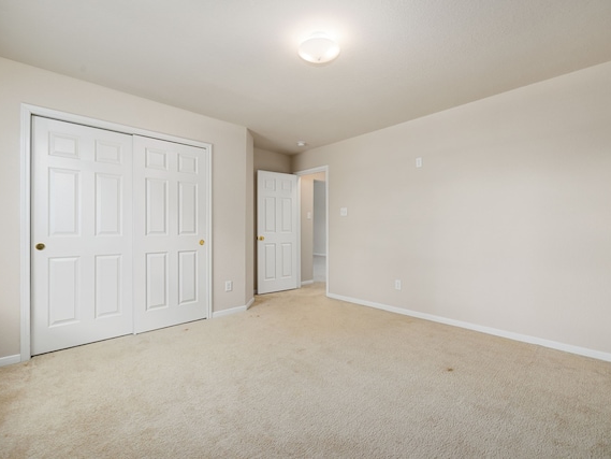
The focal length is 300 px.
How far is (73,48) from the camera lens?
2325 mm

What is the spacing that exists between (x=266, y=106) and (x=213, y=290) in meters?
2.29

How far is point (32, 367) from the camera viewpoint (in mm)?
2450

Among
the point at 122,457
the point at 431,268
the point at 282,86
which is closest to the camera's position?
the point at 122,457

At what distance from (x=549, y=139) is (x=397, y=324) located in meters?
2.39

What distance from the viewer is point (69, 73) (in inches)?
106

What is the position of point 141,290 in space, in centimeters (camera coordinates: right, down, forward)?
(-174, 65, 322)

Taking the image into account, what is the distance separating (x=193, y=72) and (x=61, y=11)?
3.00ft

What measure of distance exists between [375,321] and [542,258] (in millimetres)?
1807

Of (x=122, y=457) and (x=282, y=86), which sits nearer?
(x=122, y=457)

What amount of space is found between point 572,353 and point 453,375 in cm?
129

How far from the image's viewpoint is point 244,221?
13.3 feet

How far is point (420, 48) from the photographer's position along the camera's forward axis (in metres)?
2.25

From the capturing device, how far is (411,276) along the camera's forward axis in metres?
3.77

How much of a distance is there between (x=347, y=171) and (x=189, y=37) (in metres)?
2.86

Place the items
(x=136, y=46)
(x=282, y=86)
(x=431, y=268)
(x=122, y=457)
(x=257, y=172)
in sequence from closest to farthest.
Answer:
(x=122, y=457)
(x=136, y=46)
(x=282, y=86)
(x=431, y=268)
(x=257, y=172)

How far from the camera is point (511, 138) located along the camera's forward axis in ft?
9.67

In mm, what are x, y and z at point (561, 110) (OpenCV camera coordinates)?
(2331, -1085, 2665)

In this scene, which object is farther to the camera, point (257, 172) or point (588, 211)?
point (257, 172)

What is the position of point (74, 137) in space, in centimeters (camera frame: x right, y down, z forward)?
(-215, -86, 283)

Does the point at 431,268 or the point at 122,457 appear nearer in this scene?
the point at 122,457

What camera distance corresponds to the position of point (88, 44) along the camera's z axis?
7.45 feet

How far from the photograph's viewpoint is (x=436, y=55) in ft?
7.65
